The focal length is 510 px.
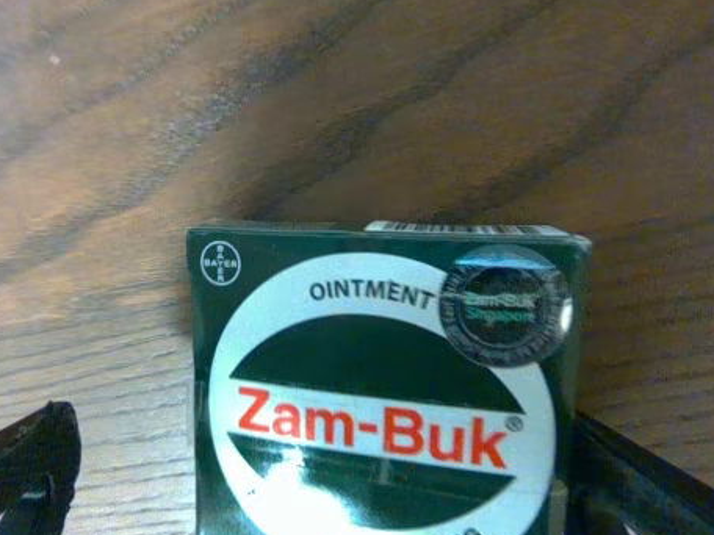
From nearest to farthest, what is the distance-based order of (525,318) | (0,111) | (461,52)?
(525,318), (461,52), (0,111)

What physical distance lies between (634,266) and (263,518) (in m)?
0.077

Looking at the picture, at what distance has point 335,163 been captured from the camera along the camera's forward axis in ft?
0.334

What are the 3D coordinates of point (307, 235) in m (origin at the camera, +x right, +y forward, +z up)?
(-0.008, 0.078, 0.005)

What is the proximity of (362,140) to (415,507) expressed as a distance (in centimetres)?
6.6

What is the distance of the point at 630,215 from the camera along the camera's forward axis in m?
0.092

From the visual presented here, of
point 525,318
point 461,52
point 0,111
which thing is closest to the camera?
point 525,318

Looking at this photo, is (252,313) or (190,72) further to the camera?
(190,72)

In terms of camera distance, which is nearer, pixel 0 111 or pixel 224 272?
pixel 224 272

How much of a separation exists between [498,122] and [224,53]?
0.057 metres

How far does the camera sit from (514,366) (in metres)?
0.074

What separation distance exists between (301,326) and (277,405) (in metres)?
0.014

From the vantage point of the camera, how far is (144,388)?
0.121m

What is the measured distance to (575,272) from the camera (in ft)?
0.236

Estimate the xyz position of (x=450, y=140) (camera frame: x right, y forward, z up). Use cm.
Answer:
(1.7, 9.7, 2.4)

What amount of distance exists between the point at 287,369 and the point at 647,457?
2.14 inches

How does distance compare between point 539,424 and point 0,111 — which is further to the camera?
point 0,111

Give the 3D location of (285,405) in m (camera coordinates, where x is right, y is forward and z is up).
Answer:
(-0.012, 0.082, -0.022)

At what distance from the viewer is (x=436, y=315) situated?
0.248 ft

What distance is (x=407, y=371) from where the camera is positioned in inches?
3.04

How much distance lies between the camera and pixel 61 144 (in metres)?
0.115

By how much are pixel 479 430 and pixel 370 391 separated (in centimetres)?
1.7

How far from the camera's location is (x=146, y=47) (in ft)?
0.351
